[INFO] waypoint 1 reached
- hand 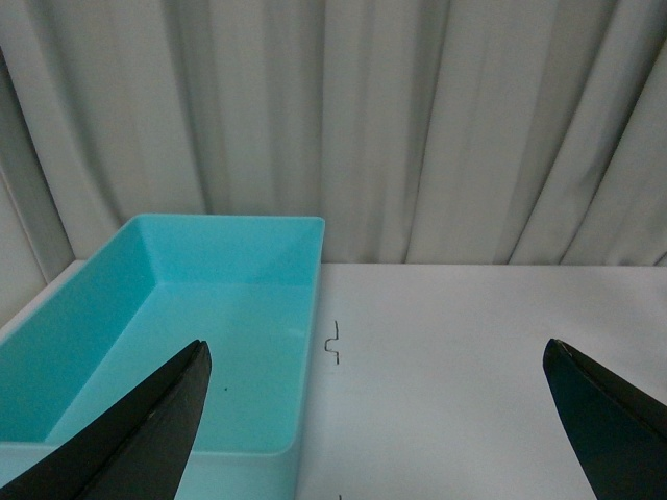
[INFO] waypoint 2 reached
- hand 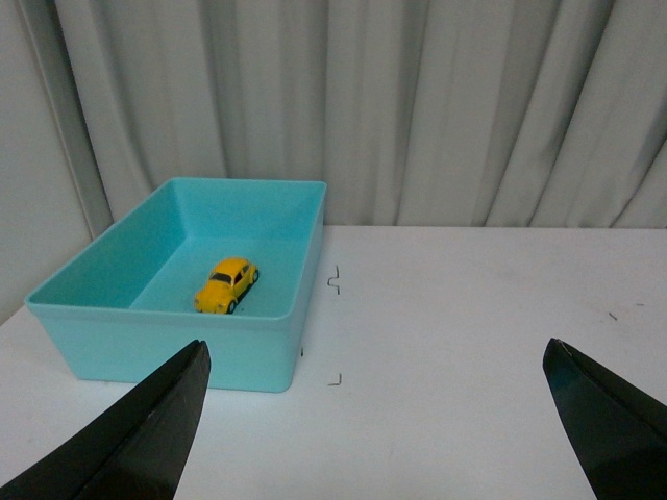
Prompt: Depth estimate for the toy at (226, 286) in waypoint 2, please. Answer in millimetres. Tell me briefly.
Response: Approximately 467 mm.

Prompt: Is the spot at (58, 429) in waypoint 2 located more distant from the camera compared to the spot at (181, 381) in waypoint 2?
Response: yep

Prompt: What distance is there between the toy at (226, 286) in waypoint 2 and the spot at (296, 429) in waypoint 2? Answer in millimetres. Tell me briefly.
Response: About 177 mm, straight-line.

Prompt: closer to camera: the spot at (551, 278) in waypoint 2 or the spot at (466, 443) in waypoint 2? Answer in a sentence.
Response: The nearer one is the spot at (466, 443) in waypoint 2.

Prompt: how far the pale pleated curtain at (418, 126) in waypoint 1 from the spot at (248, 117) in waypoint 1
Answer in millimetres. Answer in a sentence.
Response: They're about 203 mm apart.

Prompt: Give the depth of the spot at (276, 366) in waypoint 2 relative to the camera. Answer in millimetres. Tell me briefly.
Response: Depth: 380 mm.

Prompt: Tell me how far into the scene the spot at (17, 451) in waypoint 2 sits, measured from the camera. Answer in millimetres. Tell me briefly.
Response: Approximately 351 mm.

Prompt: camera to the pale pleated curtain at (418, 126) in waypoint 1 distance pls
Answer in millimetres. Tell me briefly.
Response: Around 503 mm.

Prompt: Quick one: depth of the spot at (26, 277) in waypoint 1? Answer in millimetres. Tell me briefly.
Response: Roughly 530 mm from the viewpoint.

